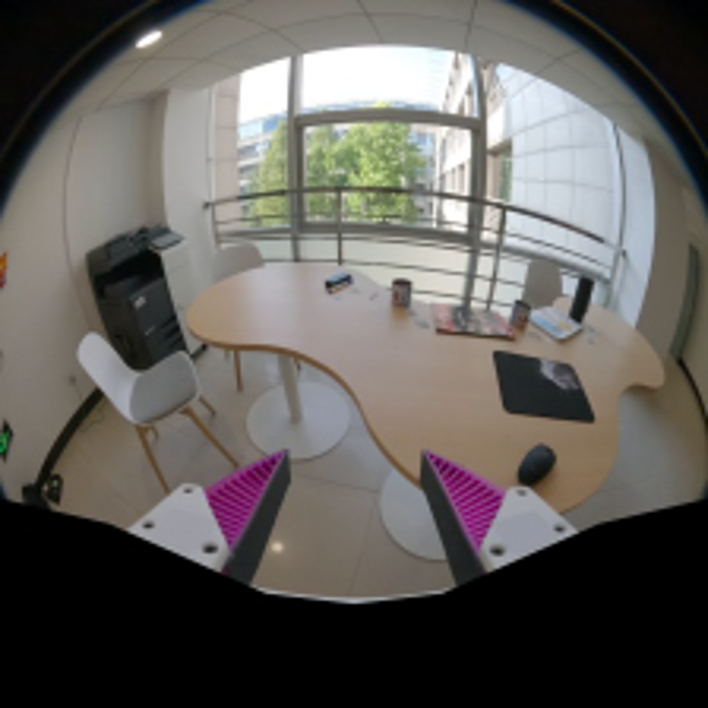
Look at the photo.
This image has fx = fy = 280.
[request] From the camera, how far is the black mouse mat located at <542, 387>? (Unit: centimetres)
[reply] 60.0
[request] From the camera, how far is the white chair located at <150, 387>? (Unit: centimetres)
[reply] 102.0
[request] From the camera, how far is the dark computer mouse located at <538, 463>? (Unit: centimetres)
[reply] 38.7
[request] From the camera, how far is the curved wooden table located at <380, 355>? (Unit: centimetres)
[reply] 72.5
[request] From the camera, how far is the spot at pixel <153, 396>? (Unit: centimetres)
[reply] 97.2
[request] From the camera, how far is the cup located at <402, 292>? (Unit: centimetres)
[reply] 93.1
